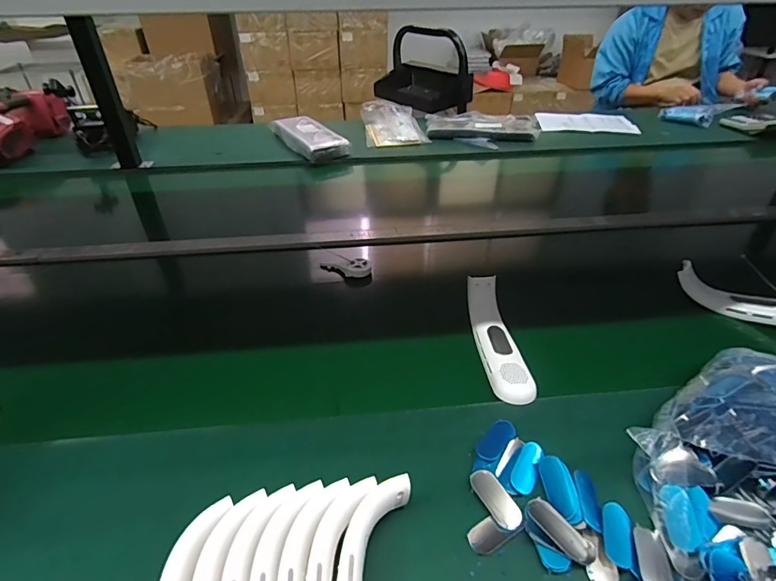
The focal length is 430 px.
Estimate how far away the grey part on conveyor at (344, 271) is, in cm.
75.2
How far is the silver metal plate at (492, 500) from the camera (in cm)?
41.7
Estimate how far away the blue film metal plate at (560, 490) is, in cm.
42.2
